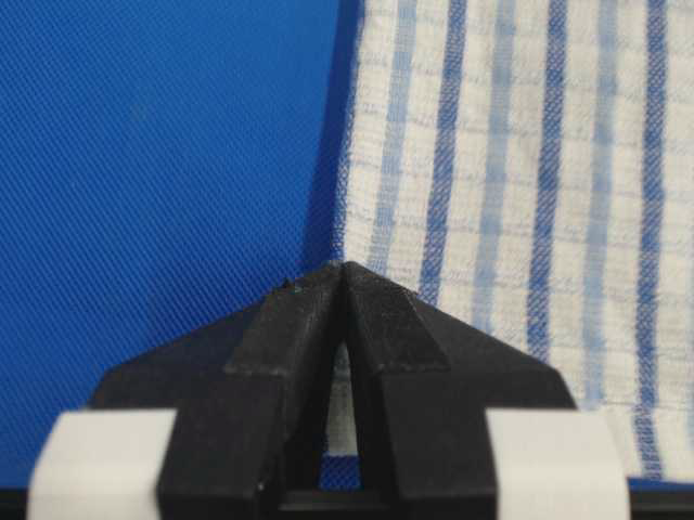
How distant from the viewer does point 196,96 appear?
15.9cm

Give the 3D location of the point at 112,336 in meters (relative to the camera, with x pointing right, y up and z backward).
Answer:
(-0.049, -0.018, -0.151)

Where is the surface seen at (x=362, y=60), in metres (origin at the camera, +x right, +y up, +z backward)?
(0.007, 0.047, -0.165)

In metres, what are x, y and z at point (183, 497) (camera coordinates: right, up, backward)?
(-0.013, -0.022, -0.062)

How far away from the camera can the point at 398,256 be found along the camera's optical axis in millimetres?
169

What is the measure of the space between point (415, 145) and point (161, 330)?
0.08m

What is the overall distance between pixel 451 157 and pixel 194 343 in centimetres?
10.2

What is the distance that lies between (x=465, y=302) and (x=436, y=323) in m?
0.07

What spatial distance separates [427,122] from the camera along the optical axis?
173mm

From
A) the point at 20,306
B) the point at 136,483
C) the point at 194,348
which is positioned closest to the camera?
the point at 136,483

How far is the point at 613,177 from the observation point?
0.17 meters

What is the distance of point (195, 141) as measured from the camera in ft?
0.52

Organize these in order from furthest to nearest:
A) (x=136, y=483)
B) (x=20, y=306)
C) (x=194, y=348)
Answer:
(x=20, y=306), (x=194, y=348), (x=136, y=483)

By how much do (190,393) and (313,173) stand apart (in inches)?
3.57

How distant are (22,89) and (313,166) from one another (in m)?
0.07

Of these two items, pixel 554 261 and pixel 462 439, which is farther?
pixel 554 261

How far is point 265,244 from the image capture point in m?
0.15

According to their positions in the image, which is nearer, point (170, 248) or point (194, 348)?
point (194, 348)

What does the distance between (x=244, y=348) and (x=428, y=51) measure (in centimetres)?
10.5

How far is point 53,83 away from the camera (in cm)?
15.9

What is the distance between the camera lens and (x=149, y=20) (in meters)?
0.16

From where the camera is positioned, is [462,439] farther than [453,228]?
No

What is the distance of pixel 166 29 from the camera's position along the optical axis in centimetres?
16.2
